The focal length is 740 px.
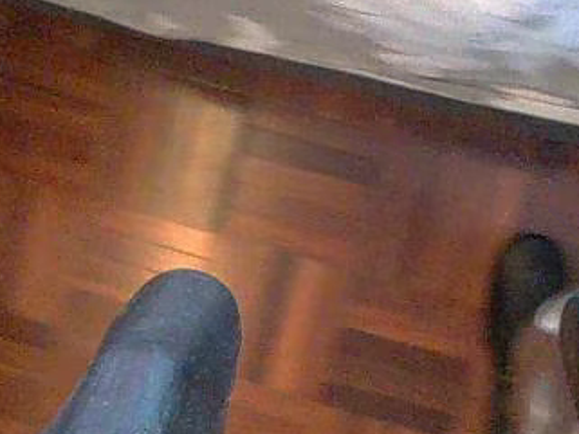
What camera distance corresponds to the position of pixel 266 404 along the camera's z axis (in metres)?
0.682

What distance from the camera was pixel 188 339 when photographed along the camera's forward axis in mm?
78

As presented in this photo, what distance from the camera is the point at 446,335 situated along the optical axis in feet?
2.152

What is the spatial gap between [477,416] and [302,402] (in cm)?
16.3

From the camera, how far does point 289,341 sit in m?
0.677

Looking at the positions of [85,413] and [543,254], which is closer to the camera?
[85,413]

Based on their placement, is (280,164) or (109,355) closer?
(109,355)

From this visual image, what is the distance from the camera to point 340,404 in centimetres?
67.3

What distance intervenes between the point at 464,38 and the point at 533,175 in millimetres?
353

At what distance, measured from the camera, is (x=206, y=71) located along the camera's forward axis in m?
0.673

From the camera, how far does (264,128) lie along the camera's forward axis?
670mm

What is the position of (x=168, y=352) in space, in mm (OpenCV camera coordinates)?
(-12, 14, 74)

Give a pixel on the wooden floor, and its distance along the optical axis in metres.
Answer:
(312, 380), 0.675 metres

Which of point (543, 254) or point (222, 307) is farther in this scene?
point (543, 254)

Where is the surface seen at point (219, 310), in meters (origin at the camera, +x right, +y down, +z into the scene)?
(-0.009, 0.012, 0.092)

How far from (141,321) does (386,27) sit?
0.894ft

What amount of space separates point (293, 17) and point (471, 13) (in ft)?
0.329

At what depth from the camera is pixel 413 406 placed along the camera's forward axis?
0.663 m
